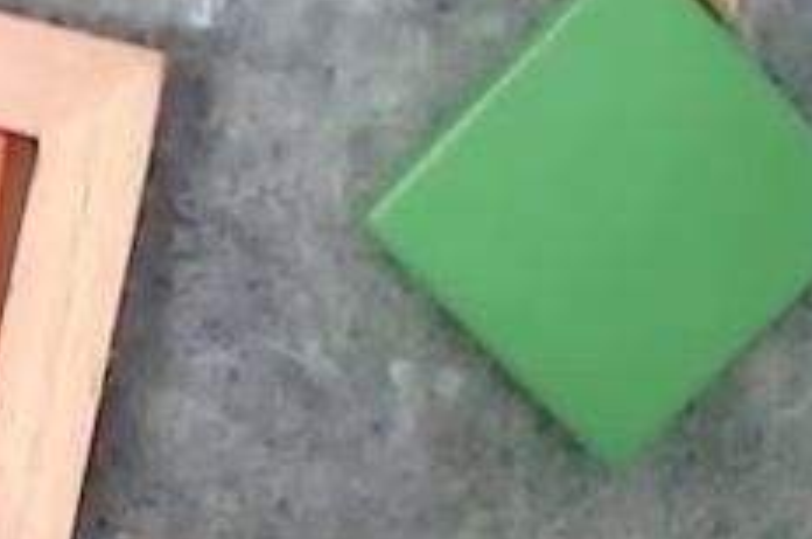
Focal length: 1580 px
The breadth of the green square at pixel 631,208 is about 4 cm.
